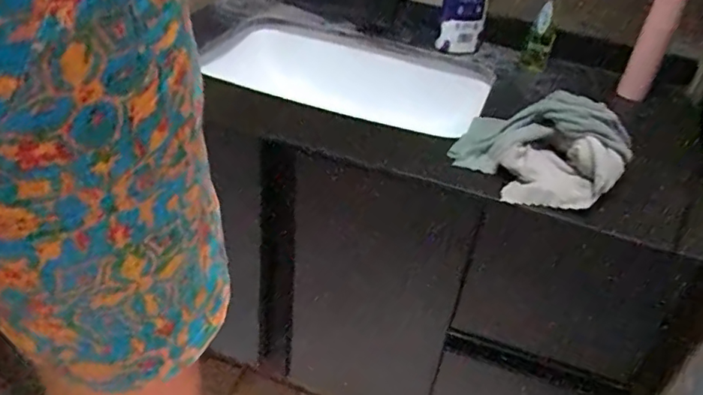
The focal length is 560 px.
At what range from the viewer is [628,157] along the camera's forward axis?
2.206ft

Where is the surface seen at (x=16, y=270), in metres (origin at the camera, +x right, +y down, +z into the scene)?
(-0.125, 0.027, 0.208)

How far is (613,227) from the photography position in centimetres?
65.9

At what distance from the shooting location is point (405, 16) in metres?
1.13

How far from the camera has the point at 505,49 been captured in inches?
39.63

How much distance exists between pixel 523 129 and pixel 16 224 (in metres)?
0.65

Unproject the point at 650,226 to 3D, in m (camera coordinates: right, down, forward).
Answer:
(0.343, 0.033, 0.639)

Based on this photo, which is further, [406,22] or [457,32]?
[406,22]

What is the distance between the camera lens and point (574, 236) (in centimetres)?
70.0

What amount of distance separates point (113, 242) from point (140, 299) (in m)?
0.03

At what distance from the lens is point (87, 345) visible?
23.7 cm

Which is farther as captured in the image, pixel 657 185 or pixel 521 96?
pixel 521 96

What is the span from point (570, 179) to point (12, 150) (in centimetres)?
63.2

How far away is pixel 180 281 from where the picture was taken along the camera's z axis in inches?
10.05

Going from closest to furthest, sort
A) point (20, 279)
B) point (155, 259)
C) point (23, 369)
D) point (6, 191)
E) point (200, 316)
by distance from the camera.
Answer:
point (6, 191) < point (20, 279) < point (155, 259) < point (200, 316) < point (23, 369)

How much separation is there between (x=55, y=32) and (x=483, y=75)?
878 mm

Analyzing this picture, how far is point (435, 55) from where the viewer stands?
988 millimetres

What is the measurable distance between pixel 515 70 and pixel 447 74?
0.401 ft

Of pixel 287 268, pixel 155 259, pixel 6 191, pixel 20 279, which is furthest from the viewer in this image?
pixel 287 268

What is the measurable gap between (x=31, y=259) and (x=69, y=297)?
0.02 metres

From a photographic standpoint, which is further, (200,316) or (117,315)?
(200,316)

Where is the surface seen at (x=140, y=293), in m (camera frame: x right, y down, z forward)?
(-0.090, 0.041, 0.238)

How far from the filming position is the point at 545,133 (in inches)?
28.14
